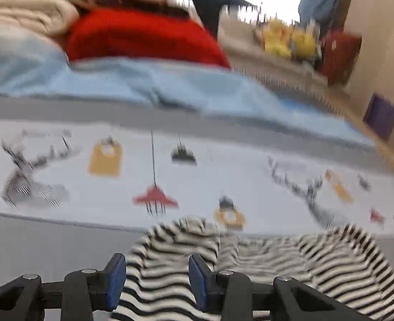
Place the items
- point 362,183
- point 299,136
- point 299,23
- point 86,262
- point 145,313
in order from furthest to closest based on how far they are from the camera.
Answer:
point 299,23 → point 299,136 → point 362,183 → point 86,262 → point 145,313

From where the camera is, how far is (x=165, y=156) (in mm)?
591

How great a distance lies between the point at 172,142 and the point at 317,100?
116.9 centimetres

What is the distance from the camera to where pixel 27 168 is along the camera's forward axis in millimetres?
442

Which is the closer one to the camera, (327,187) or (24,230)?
(24,230)

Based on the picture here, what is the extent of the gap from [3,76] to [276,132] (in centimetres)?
90.9

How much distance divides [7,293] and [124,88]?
0.799 m

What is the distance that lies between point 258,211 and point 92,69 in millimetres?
672

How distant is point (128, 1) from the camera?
803 millimetres

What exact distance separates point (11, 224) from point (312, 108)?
1336 mm

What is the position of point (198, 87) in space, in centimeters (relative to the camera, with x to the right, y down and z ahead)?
(0.7, -23.8, 85.4)

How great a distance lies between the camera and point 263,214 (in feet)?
1.684

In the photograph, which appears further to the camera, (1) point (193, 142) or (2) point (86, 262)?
(1) point (193, 142)

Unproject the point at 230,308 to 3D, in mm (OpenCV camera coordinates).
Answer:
(11, 44, 72)

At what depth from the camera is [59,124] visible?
1.940 ft

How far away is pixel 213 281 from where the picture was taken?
0.097 m

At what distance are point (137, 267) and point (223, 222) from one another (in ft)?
0.709

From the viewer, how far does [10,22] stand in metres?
0.654

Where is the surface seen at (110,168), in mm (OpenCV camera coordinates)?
(-169, 15, 504)

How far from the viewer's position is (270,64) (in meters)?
1.427

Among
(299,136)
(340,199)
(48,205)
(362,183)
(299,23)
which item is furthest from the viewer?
(299,23)

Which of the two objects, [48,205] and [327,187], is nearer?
[48,205]

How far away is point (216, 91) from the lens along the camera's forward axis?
2.844 feet
